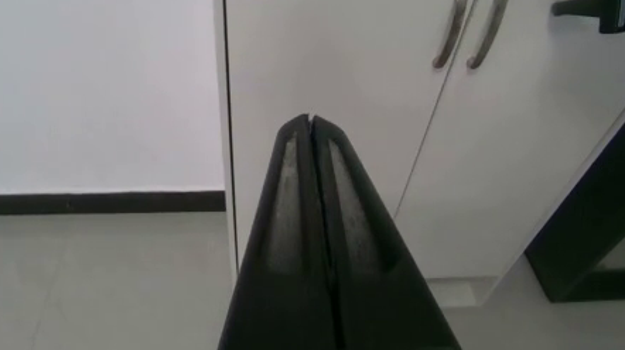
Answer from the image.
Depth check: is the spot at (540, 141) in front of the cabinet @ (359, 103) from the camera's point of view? No.
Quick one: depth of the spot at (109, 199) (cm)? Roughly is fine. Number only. 93
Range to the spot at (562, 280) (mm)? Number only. 902
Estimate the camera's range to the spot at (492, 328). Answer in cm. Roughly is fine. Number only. 91
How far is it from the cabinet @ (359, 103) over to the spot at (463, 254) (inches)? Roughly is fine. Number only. 15
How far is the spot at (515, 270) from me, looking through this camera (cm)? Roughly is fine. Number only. 98
